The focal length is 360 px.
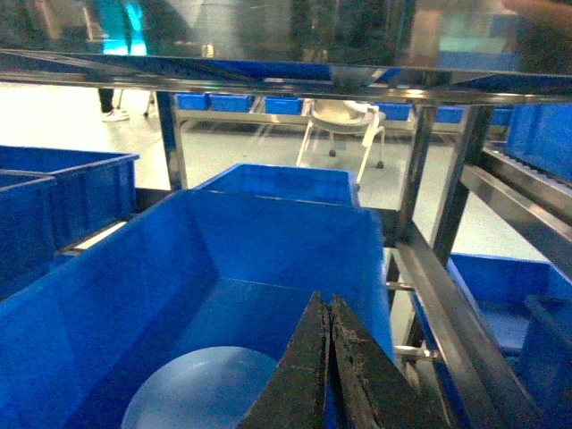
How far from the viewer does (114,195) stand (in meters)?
1.00

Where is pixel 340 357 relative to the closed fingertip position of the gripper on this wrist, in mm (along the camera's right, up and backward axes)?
(2, -7, 23)

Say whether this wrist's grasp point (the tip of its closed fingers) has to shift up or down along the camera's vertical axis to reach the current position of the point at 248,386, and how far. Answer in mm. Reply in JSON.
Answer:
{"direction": "down", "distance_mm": 177}

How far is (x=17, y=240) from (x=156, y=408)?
47.9cm

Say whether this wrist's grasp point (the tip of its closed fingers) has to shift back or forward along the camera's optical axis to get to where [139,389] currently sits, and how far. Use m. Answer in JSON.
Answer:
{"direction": "forward", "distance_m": 0.301}

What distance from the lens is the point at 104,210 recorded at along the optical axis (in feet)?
3.15

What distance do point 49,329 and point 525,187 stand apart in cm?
78.4

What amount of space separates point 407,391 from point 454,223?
0.95m

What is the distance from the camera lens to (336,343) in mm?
82

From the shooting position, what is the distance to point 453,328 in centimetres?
60.1

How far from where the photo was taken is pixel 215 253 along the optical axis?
0.64 meters

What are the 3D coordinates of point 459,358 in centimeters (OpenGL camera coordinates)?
(25.2, -20.5, -53.8)

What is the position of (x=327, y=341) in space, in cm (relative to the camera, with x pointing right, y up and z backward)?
(0.8, -2.7, -8.1)

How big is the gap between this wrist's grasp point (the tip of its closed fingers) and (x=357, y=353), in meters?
0.03

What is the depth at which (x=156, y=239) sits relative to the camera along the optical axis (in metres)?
0.52

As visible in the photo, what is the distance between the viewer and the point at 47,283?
0.34 meters

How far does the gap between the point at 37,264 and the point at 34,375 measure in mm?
483

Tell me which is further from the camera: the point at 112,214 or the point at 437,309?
the point at 112,214

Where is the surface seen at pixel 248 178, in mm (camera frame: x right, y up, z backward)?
(-126, 130, -1039)

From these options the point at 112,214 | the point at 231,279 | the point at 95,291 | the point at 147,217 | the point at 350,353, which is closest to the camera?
the point at 350,353

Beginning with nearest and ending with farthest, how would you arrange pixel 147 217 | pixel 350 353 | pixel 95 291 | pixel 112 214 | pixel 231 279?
1. pixel 350 353
2. pixel 95 291
3. pixel 147 217
4. pixel 231 279
5. pixel 112 214

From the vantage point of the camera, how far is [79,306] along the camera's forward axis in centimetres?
37.6

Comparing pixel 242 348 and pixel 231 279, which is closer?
pixel 242 348

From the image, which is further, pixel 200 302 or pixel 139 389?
pixel 200 302

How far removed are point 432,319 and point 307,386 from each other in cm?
63.8

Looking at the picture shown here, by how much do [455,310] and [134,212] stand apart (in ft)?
3.08

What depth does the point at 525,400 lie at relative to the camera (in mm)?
450
